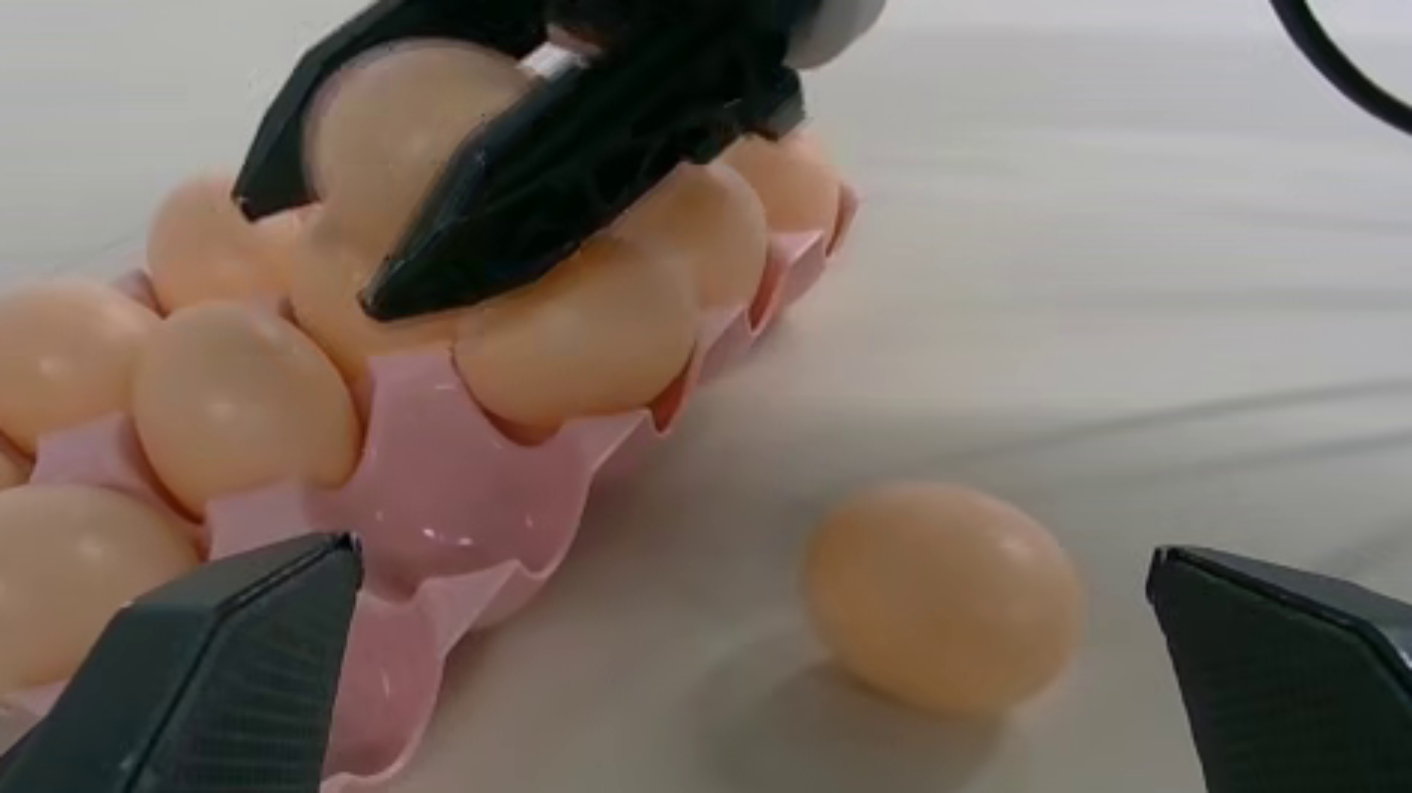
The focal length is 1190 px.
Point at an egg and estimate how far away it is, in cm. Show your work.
Position in the image: (937, 591)
Edges: (813, 542), (1071, 653)
Size in the image = √((1071 − 813)² + (653 − 542)²) = 281 px
Physical size ≈ 4.5 cm
Depth = focal length × physical size ÷ size in the image = 1190 × 4.5 ÷ 281 = 19.1 cm
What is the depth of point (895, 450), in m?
0.27
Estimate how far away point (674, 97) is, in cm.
19.7
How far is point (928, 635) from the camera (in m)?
0.18
